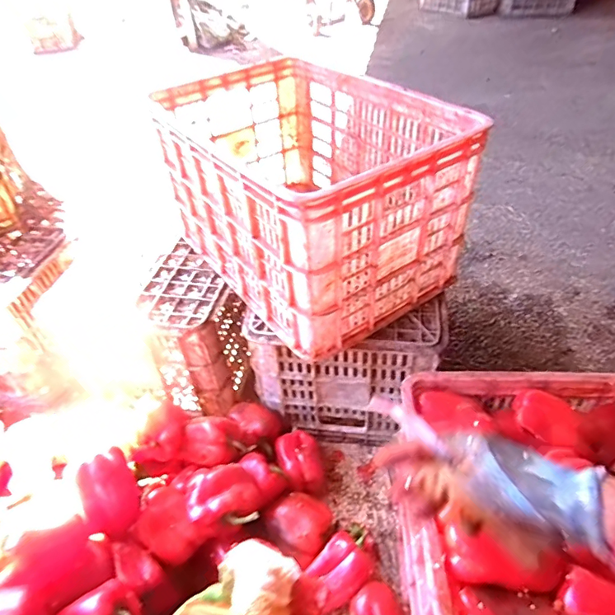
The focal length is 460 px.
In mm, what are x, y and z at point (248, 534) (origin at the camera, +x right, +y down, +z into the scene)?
(-93, 357, 724)

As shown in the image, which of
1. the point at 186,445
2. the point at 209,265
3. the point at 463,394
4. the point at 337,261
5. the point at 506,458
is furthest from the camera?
the point at 209,265

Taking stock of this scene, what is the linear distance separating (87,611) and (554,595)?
53.3 cm

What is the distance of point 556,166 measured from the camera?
6.093ft

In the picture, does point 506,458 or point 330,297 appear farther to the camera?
point 330,297

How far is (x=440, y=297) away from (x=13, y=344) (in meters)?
0.86

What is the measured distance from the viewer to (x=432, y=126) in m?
0.74

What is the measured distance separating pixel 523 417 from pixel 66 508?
70.0cm

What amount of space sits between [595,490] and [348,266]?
1.308 ft

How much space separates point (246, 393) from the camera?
3.310 feet

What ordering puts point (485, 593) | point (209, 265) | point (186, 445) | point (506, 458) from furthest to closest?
point (209, 265)
point (186, 445)
point (485, 593)
point (506, 458)

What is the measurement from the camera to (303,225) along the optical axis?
0.55 meters

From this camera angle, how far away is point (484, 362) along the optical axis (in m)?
1.09

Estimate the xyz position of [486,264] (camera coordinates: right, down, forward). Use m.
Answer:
(0.535, -0.129, 1.373)

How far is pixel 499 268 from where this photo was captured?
135.7 centimetres

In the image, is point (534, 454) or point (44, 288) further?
point (44, 288)

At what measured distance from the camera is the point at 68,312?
1.01m

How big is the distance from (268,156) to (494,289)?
0.72 metres

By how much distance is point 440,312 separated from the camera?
79.1 centimetres

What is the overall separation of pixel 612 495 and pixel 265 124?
932mm

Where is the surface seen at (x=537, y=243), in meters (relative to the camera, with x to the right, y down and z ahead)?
(0.718, -0.200, 1.440)

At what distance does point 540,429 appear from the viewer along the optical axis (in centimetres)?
62.0

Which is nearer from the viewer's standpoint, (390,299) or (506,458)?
(506,458)
